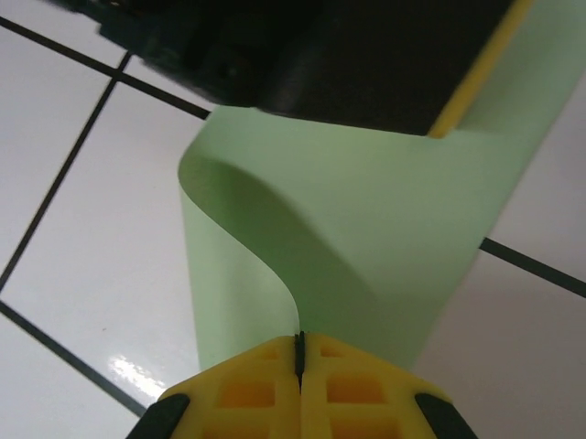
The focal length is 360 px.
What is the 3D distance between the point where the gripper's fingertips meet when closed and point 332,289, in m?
0.03

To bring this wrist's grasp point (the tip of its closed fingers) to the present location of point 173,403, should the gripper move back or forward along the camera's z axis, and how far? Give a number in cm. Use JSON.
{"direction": "back", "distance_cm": 3.2}

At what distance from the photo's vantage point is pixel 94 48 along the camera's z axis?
146mm

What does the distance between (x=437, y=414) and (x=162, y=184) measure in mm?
112

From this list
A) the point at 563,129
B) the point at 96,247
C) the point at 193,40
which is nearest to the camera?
the point at 193,40

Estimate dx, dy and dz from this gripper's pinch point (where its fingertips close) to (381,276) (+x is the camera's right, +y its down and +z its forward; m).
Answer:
(0.025, -0.018, 0.019)

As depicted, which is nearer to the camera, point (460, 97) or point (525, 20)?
point (460, 97)

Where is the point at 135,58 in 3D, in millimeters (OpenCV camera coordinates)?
(-62, -65, 142)

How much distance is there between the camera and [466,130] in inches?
4.44

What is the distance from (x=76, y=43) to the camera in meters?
0.15

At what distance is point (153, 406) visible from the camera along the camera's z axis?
62mm

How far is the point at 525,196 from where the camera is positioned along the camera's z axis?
10.7 centimetres

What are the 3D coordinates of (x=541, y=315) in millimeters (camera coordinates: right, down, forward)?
(71, 26, 101)

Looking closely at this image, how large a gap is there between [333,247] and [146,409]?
8.3 centimetres

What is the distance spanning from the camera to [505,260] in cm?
10.5

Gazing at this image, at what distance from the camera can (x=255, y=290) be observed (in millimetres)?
117

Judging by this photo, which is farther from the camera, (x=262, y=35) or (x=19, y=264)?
(x=19, y=264)

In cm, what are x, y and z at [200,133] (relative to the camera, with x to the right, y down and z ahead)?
(-3.4, -3.3, 13.1)

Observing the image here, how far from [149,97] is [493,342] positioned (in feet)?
0.47

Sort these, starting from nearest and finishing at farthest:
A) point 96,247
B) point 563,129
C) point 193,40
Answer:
point 193,40 → point 563,129 → point 96,247

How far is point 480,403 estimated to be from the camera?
0.10m

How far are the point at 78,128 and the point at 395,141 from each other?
0.12 metres

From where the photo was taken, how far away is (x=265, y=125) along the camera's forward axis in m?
0.13

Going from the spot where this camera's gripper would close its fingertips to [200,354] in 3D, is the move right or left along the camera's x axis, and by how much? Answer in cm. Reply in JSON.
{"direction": "left", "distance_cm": 3.3}

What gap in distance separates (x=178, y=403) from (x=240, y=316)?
0.182 ft

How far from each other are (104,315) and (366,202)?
0.10 metres

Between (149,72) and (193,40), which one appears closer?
(193,40)
